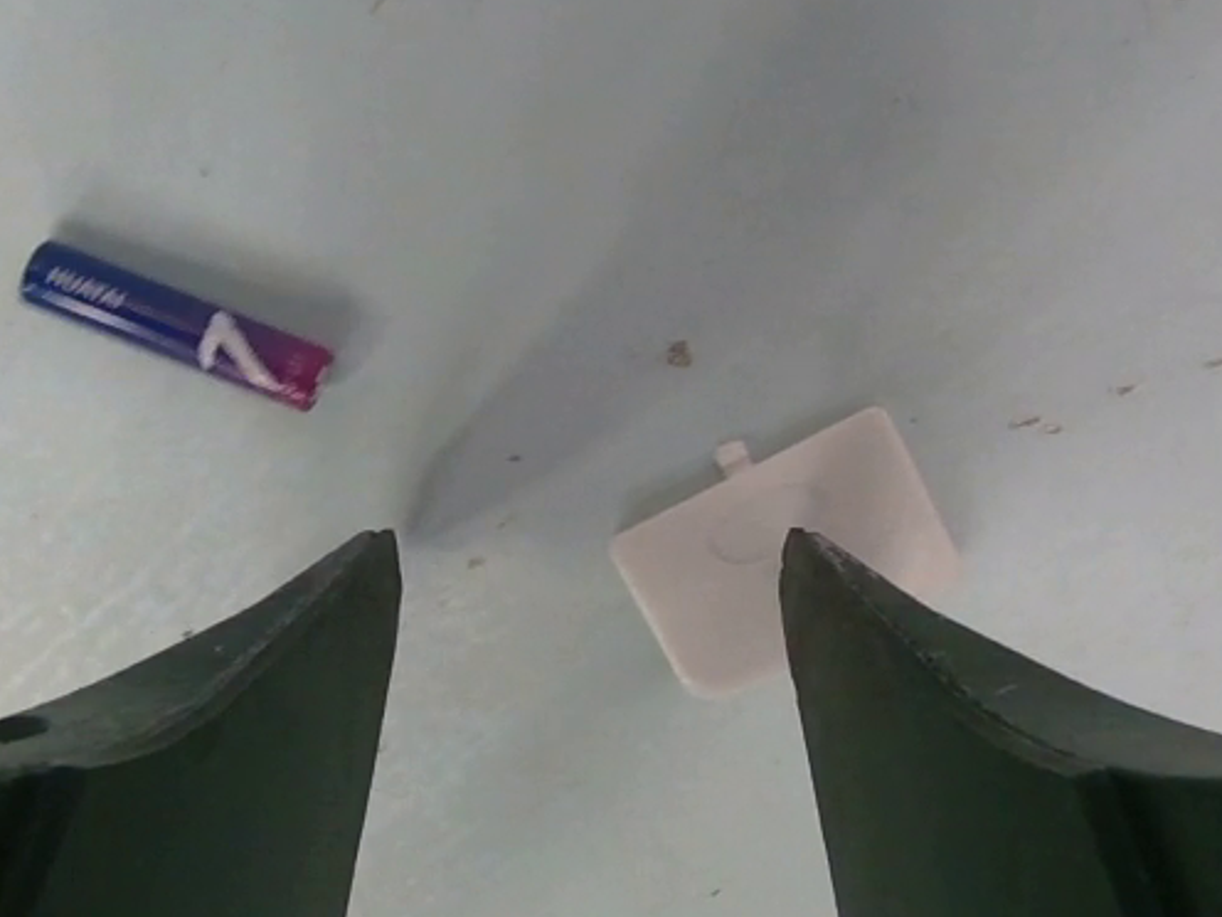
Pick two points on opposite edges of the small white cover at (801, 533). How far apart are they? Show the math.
Real span ≈ 5.1 cm
Edges: (643, 613), (919, 475)
Apparent span = √((919 - 643)² + (613 - 475)²) = 309 px
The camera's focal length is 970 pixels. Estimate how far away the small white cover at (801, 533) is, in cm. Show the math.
Distance = focal length · real span / apparent span = 970 · 5.1 / 309 = 16.0 cm
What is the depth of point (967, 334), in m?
0.149
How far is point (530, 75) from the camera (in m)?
0.136
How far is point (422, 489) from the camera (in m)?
0.156
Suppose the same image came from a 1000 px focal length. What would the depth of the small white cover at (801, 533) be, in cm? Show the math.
Distance = focal length · real span / apparent span = 1000 · 5.1 / 309 = 16.5 cm
